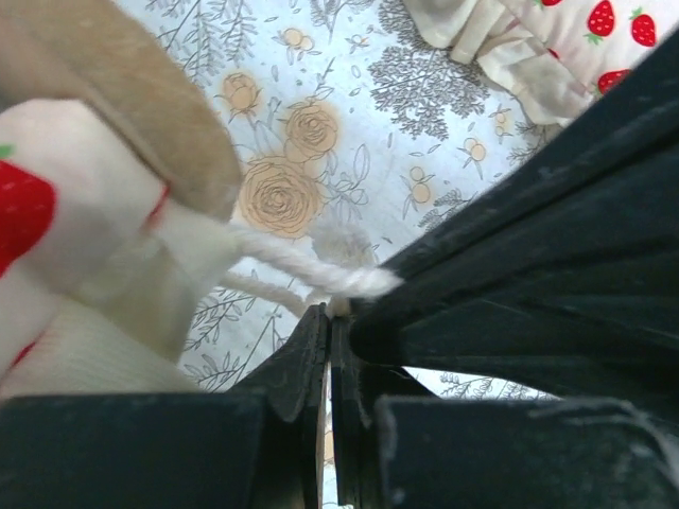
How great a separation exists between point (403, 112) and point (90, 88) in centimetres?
21.0

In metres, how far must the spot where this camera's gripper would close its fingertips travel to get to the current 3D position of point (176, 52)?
0.158

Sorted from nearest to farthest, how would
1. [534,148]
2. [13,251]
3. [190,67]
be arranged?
[13,251], [190,67], [534,148]

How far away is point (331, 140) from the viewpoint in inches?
9.35

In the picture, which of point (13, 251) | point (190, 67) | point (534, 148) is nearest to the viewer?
point (13, 251)

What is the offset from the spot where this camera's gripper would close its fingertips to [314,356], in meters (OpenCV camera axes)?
(-0.004, 0.001, -0.053)

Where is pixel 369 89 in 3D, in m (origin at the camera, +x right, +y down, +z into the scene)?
(0.017, -0.090, 0.250)

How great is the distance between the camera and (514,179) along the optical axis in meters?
0.071

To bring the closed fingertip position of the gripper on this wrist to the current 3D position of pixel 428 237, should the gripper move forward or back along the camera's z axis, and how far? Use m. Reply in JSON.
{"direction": "back", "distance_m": 0.068}

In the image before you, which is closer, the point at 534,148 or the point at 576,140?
the point at 576,140

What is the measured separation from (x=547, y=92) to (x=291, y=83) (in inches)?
5.94

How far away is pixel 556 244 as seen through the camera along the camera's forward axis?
0.200ft

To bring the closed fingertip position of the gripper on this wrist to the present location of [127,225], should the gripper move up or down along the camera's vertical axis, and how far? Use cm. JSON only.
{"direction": "up", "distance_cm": 2.5}

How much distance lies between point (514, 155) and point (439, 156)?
0.051 m

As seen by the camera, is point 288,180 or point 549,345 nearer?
point 549,345

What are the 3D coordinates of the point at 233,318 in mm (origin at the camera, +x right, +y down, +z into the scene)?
(-48, 29, 207)

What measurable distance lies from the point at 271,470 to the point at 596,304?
5.4 centimetres

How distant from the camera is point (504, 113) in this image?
276 millimetres

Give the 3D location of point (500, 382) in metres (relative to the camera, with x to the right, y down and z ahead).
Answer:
(0.086, 0.069, 0.243)

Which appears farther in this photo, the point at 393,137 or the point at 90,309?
the point at 393,137

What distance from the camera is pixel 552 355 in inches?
3.28

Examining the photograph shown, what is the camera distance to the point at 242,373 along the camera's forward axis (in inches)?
8.03

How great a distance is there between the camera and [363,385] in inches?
3.18

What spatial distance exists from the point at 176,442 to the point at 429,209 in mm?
228

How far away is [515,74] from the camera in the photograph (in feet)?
0.872

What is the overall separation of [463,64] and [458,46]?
12mm

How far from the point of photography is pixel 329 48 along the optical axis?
9.71 inches
